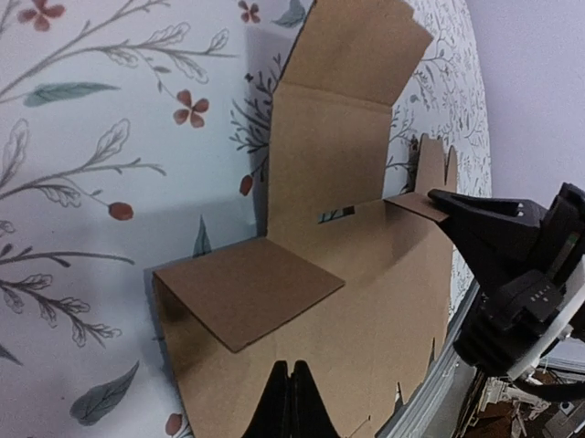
how far is the spot at 239,309 from the spot at 179,119 in real life
Tell me briefly.
6.5 cm
If you stretched a string from the spot at 509,306 straight to the spot at 476,210, how long would it be? Tell me briefly.
9.1 cm
how far is the spot at 357,60 from the spot at 490,345 in real life
Tell me briefly.
Somewhere around 14.1 cm.
closer one? the spot at 476,210 / the spot at 179,119
Tell me briefly.
The nearer one is the spot at 179,119.
